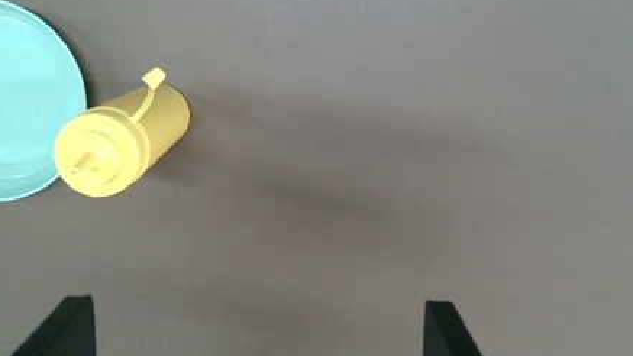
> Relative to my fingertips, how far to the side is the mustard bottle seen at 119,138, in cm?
Left 11.4 centimetres
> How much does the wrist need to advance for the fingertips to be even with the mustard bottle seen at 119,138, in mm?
Roughly 231 millimetres
